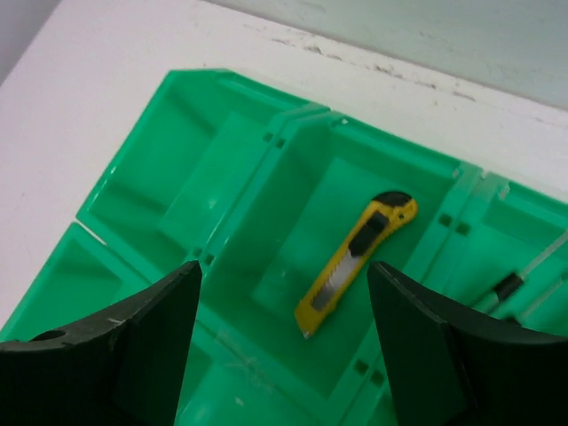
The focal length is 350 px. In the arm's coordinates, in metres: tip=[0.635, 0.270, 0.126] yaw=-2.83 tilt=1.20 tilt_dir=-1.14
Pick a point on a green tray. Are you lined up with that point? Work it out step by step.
Green tray: pixel (240, 177)
Going straight down, the gripper lands at: (335, 298)
Offset right in the image ≈ -0.046 m
Offset up in the image ≈ 0.074 m
Image right, in the arm's axes = (cos(yaw), sin(yaw)) = (cos(-2.83), sin(-2.83)) = (-0.952, -0.307)
Image up, in the arm's axes = (-sin(yaw), cos(yaw)) = (0.307, -0.952)
Move = offset right × image right + offset up × image up = -0.046 × (-0.952, -0.307) + 0.074 × (0.307, -0.952) = (0.067, -0.056) m
New position = tip + move = (0.635, 0.270) + (0.067, -0.056) = (0.702, 0.214) m
Length of the move = √(0.067² + (-0.056)²) = 0.087 m
Lined up (within 0.02 m)? 0.087 ≥ 0.02, so no
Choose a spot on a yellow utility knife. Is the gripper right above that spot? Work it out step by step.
Yellow utility knife: pixel (391, 209)
Going straight down, the gripper lands at: (335, 298)
Offset right in the image ≈ 0.046 m
Offset up in the image ≈ 0.063 m
Image right, in the arm's axes = (cos(yaw), sin(yaw)) = (cos(-2.83), sin(-2.83)) = (-0.952, -0.307)
Image up, in the arm's axes = (-sin(yaw), cos(yaw)) = (0.307, -0.952)
Move = offset right × image right + offset up × image up = 0.046 × (-0.952, -0.307) + 0.063 × (0.307, -0.952) = (-0.024, -0.074) m
New position = tip + move = (0.635, 0.270) + (-0.024, -0.074) = (0.611, 0.196) m
Length of the move = √((-0.024)² + (-0.074)²) = 0.078 m
Lined up (within 0.02 m)? 0.078 ≥ 0.02, so no
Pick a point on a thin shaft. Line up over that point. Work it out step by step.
Thin shaft: pixel (529, 268)
Going straight down, the gripper lands at: (335, 298)
Offset right in the image ≈ 0.127 m
Offset up in the image ≈ 0.012 m
Image right, in the arm's axes = (cos(yaw), sin(yaw)) = (cos(-2.83), sin(-2.83)) = (-0.952, -0.307)
Image up, in the arm's axes = (-sin(yaw), cos(yaw)) = (0.307, -0.952)
Move = offset right × image right + offset up × image up = 0.127 × (-0.952, -0.307) + 0.012 × (0.307, -0.952) = (-0.117, -0.050) m
New position = tip + move = (0.635, 0.270) + (-0.117, -0.050) = (0.518, 0.220) m
Length of the move = √((-0.117)² + (-0.050)²) = 0.127 m
Lined up already (within 0.02 m)? 0.127 ≥ 0.02, so no
